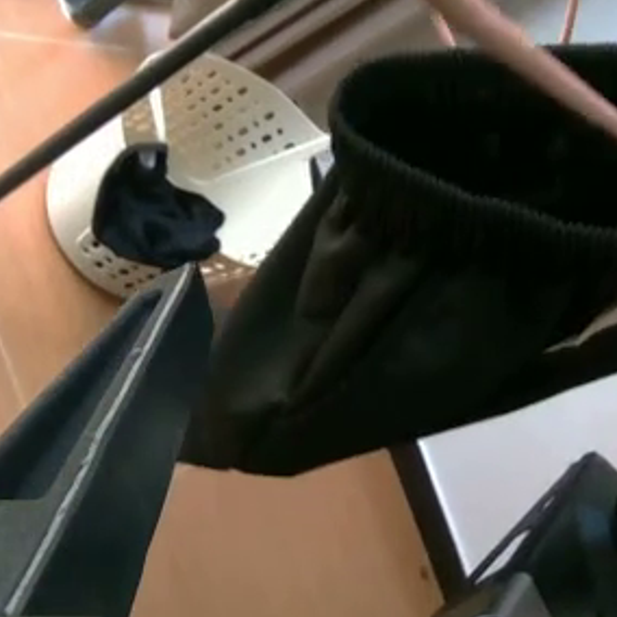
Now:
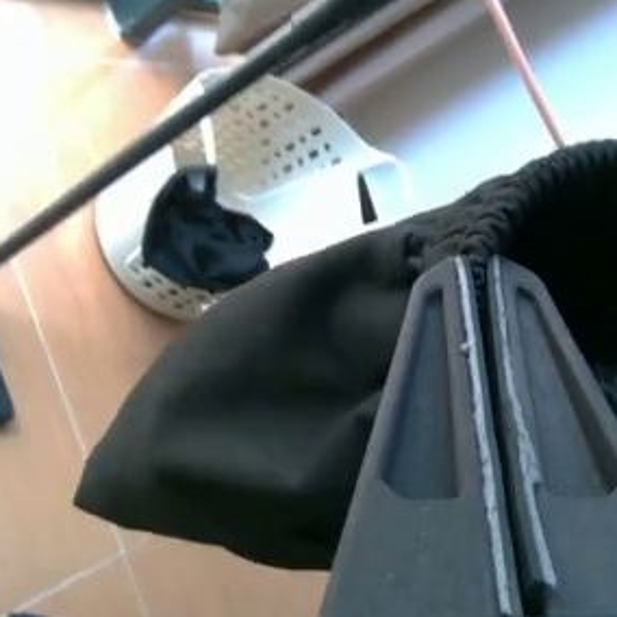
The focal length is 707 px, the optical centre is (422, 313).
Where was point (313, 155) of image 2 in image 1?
[267, 139]
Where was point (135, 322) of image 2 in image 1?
[84, 301]
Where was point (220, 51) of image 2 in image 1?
[174, 34]
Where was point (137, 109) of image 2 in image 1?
[89, 89]
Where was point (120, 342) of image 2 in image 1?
[68, 320]
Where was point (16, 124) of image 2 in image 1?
out of view
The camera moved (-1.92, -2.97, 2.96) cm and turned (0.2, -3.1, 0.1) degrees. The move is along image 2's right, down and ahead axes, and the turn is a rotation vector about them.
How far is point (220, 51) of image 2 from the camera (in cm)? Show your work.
Same point in image 1: (174, 34)
Lens distortion: small
Without the rotation = (174, 34) rotated by (-0.2, 3.1, -0.1) degrees = (216, 42)
Disparity in y = 42 - 51 = -9 px, too small to triangulate
Estimated depth ≈ 152.7 cm
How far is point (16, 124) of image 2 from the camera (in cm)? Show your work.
Same point in image 1: out of view, so can't triangulate
Estimated depth ≈ 115.8 cm
